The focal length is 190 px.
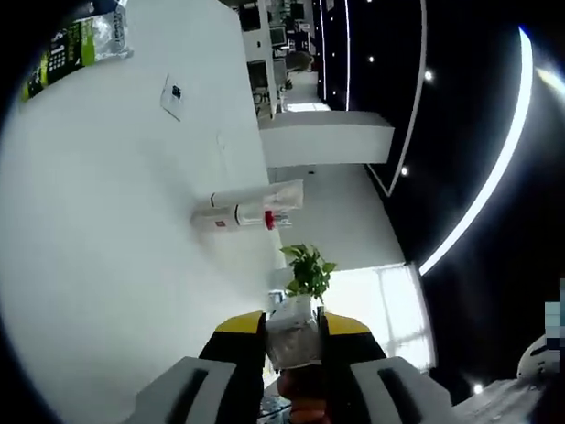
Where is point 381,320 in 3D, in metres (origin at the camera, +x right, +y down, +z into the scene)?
(1.275, 1.378, 1.974)

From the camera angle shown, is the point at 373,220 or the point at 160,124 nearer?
the point at 160,124

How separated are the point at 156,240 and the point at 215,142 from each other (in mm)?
296

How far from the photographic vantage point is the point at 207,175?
0.38m

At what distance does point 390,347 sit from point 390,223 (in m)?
1.95

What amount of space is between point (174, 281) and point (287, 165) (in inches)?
112.60

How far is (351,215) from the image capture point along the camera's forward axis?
9.904ft

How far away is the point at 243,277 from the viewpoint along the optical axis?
1.771 ft

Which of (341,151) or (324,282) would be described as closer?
(324,282)

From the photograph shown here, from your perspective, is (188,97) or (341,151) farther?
(341,151)

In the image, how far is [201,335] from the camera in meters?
0.26

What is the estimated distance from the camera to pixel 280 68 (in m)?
2.67

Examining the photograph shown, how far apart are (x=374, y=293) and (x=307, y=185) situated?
2.17 metres

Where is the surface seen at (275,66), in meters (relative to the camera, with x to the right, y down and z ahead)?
(-0.150, -2.479, 2.600)

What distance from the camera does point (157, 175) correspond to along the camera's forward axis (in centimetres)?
21.5

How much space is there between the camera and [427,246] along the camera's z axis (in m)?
2.29

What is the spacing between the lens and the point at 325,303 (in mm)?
2237

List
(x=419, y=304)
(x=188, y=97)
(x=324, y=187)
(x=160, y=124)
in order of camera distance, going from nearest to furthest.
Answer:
(x=160, y=124)
(x=188, y=97)
(x=419, y=304)
(x=324, y=187)

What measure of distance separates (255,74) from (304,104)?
2.85 metres

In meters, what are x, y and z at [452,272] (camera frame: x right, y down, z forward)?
(2.206, 0.737, 1.683)

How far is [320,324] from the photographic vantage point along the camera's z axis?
0.09 meters

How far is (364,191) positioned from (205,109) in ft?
11.24

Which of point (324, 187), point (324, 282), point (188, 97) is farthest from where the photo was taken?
point (324, 187)
